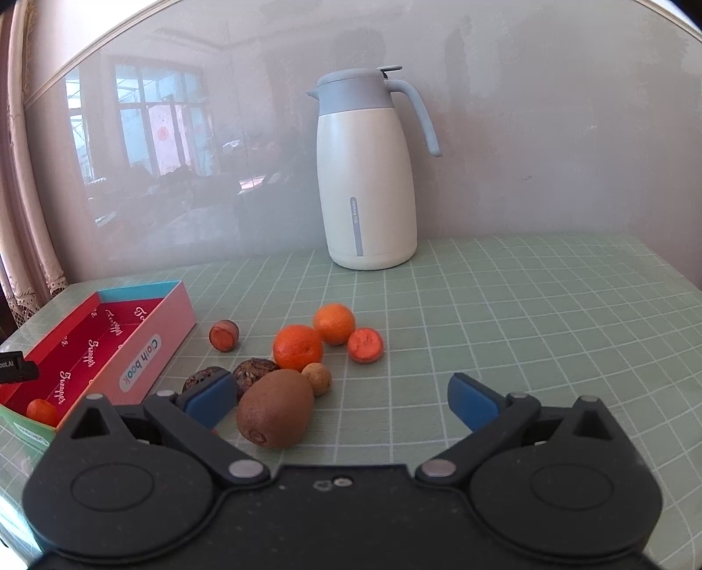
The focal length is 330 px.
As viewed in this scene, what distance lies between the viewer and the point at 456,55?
382 millimetres

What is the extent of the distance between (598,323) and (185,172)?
66.0cm

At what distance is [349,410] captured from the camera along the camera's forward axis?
9.18 inches

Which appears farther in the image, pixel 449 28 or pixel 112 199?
pixel 112 199

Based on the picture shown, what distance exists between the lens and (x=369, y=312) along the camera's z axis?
0.35 m

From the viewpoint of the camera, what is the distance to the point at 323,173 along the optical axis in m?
0.40

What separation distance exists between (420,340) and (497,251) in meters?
0.23

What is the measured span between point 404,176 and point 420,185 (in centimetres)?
11.0

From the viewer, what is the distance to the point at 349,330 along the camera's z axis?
0.29 metres

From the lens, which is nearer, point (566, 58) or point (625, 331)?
point (625, 331)

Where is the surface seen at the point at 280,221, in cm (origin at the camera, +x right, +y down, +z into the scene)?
(-11.1, -13.4, 54.6)

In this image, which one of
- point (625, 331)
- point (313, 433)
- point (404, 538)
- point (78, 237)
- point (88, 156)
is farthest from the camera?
point (78, 237)

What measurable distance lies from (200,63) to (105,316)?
1.463 ft

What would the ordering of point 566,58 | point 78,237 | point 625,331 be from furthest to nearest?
point 78,237 > point 566,58 > point 625,331

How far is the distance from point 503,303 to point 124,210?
704mm

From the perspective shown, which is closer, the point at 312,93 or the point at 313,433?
the point at 313,433

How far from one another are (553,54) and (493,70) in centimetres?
13.0

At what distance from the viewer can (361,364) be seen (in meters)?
0.28

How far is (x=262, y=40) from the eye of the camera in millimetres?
397

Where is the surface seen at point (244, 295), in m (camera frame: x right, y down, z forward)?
(-0.134, -0.005, 0.424)

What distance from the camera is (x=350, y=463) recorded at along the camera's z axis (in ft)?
0.63

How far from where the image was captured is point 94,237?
0.59 meters

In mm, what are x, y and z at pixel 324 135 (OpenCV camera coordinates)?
(-26, -206, 378)
